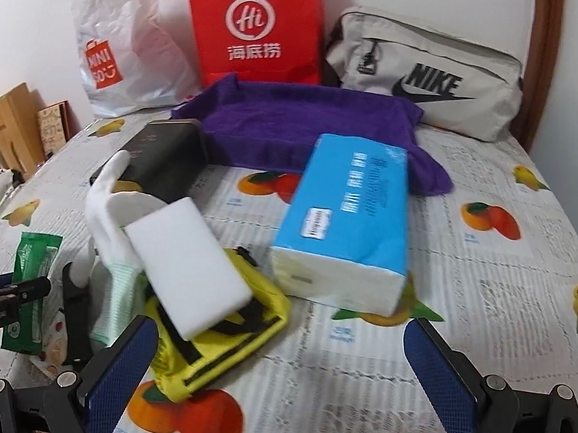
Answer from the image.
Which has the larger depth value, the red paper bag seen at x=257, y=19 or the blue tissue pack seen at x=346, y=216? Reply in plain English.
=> In terms of distance to the camera, between the red paper bag seen at x=257, y=19 and the blue tissue pack seen at x=346, y=216 the larger belongs to the red paper bag.
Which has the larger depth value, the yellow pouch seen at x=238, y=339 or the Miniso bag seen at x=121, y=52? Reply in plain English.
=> In terms of distance to the camera, between the yellow pouch seen at x=238, y=339 and the Miniso bag seen at x=121, y=52 the larger belongs to the Miniso bag.
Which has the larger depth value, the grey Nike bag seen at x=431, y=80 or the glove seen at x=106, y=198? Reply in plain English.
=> In terms of distance to the camera, between the grey Nike bag seen at x=431, y=80 and the glove seen at x=106, y=198 the larger belongs to the grey Nike bag.
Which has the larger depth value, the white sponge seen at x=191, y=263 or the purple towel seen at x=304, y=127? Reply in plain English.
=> In terms of distance to the camera, between the white sponge seen at x=191, y=263 and the purple towel seen at x=304, y=127 the larger belongs to the purple towel.
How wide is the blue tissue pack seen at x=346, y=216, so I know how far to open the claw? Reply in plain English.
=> Side to side, the width of the blue tissue pack seen at x=346, y=216 is about 8.6 centimetres.
